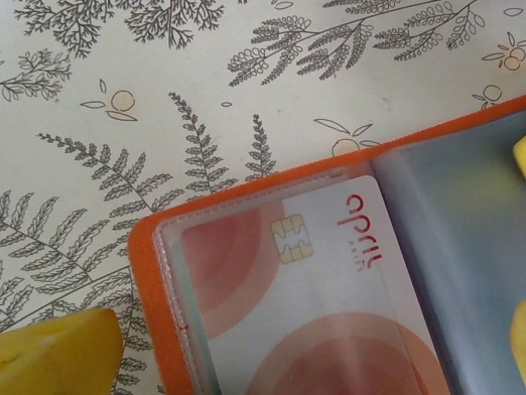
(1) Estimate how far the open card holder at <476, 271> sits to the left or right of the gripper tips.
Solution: Right: 4.5 cm.
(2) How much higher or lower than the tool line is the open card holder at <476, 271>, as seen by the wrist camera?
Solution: Up: 0.2 cm.
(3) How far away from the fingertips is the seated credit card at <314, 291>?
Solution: 1.1 cm.
